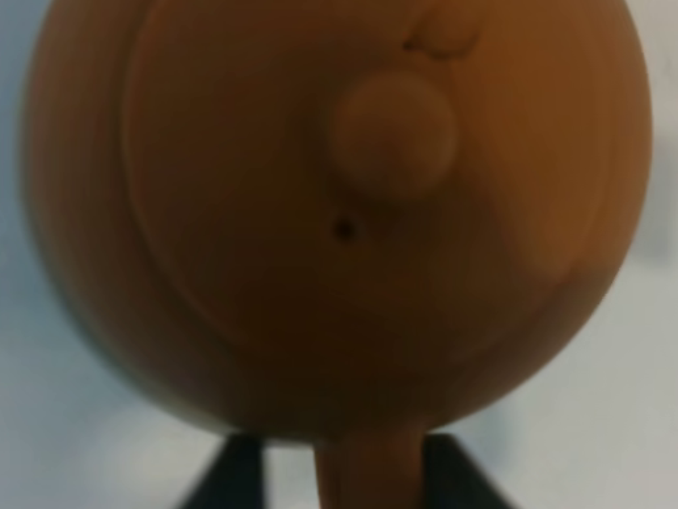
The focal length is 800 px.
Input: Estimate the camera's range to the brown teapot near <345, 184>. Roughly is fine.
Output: The picture puts the brown teapot near <345, 184> at a depth of 89 mm.
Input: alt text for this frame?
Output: A blurry overhead close-up of a round brown lidded pot with dark gripper tips at the bottom edge.
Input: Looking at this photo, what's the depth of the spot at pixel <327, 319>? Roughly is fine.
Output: Measured from the camera, the spot at pixel <327, 319> is 93 mm away.
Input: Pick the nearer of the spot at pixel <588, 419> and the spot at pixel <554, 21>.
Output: Comparing the spot at pixel <588, 419> with the spot at pixel <554, 21>, the nearer to the camera is the spot at pixel <554, 21>.
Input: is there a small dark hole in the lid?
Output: Yes, there is.
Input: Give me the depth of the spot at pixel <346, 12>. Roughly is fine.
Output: Measured from the camera, the spot at pixel <346, 12> is 88 mm away.
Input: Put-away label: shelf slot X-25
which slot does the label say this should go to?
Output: Slot X-25
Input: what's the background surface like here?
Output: It's a plain, pale white to bluish-grey surface, out of focus.
